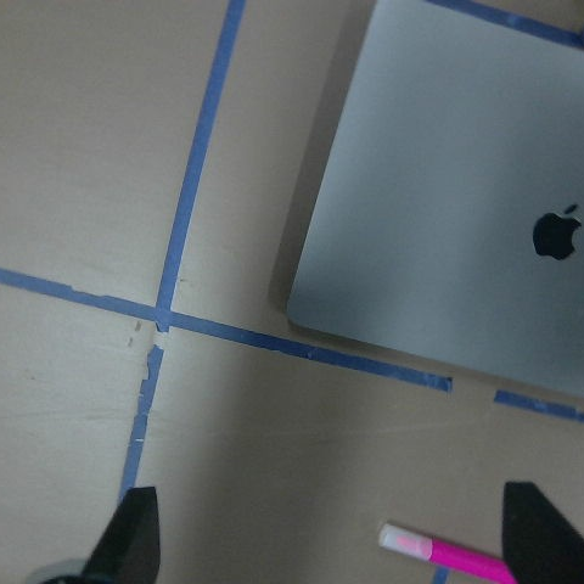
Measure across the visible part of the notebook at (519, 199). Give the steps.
Physical span ≈ 22.4 cm
Opposite edges: (476, 369), (562, 30)
Span in pixels = √((562 − 476)² + (369 − 30)²) = 350 px
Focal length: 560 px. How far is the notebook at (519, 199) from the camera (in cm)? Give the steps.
Depth = focal length × physical span ÷ span in pixels = 560 × 22.4 ÷ 350 = 35.8 cm
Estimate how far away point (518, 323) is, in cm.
37.7
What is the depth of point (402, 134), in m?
0.356
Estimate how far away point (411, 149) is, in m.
0.357
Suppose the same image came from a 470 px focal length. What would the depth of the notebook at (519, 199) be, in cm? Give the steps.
Depth = focal length × physical span ÷ span in pixels = 470 × 22.4 ÷ 350 = 30.1 cm
